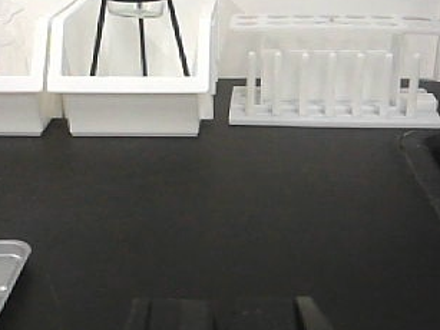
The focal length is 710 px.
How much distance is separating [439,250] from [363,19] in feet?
1.125

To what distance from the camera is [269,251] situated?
0.502m

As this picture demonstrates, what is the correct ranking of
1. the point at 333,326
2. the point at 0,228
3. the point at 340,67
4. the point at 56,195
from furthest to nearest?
the point at 340,67, the point at 56,195, the point at 0,228, the point at 333,326

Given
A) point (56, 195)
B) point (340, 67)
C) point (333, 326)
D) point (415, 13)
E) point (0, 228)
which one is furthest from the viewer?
point (415, 13)

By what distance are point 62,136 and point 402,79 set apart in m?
0.363

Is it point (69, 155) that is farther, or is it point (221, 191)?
point (69, 155)

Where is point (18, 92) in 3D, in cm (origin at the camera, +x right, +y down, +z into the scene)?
(-19.1, -6.9, 67.5)

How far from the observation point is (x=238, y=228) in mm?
533

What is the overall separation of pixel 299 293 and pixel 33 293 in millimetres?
169

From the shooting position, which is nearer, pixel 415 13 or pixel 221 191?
pixel 221 191

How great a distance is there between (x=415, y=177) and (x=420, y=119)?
0.128 metres

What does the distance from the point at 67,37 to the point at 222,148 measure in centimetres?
19.1

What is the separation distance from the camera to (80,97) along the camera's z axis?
687 mm

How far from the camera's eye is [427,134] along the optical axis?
2.317 feet

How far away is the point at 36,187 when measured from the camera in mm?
600

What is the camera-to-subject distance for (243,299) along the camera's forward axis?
0.448 metres

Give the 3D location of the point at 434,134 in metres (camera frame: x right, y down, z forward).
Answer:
(0.214, -0.031, 0.705)

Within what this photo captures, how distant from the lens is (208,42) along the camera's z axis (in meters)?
0.685

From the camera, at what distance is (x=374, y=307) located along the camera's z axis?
439mm

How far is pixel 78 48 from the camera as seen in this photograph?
0.733 meters

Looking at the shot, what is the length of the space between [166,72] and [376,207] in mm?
385

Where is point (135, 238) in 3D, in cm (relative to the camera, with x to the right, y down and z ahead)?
(-6.2, 5.4, 52.0)

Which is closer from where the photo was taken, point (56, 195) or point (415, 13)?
point (56, 195)
